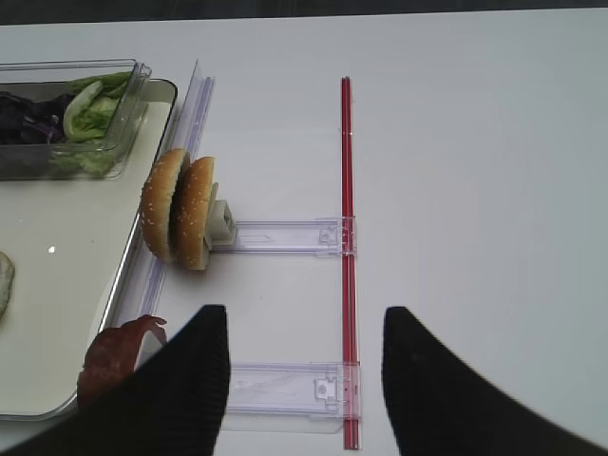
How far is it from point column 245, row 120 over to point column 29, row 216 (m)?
0.233
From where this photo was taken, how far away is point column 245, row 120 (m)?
0.515
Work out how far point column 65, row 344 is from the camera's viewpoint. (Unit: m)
0.363
